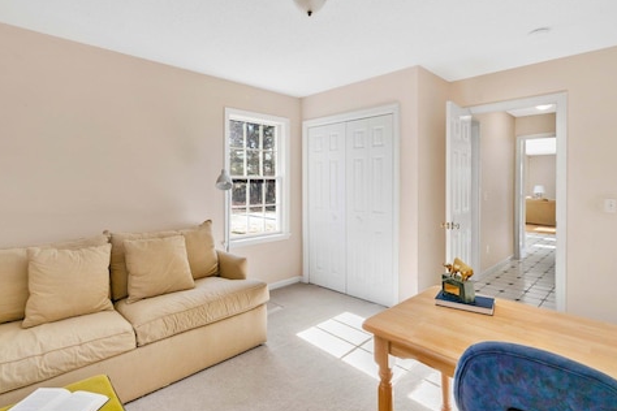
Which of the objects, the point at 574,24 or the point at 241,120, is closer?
the point at 574,24

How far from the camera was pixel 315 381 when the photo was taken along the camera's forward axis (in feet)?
7.81

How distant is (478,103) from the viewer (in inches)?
146

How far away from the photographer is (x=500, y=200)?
541 cm

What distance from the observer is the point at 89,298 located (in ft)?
7.10

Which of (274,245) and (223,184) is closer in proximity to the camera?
(223,184)

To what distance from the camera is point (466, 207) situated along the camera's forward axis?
3.83 meters

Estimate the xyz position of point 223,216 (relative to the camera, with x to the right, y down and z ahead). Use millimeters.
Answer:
(-981, 115, 3656)

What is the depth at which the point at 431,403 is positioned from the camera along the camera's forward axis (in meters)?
2.20

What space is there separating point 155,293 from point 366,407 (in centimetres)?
167

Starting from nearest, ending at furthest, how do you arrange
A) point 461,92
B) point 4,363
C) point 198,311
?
point 4,363
point 198,311
point 461,92

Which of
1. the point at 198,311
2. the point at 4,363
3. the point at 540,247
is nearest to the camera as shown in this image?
the point at 4,363

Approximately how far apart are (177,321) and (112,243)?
935 millimetres

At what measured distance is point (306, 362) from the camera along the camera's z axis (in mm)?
2615

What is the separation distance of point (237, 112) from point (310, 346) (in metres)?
2.60

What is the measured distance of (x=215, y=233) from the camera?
3.62 meters

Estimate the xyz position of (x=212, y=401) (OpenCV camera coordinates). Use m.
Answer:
(-0.62, 1.25, 2.14)

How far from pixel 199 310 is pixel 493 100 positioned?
11.7ft

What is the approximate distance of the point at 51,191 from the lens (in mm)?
2502

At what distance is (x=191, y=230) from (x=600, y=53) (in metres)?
4.00

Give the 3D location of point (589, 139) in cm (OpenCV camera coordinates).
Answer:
(248, -60, 306)

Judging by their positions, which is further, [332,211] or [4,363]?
[332,211]

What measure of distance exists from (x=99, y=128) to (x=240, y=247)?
1.95 metres
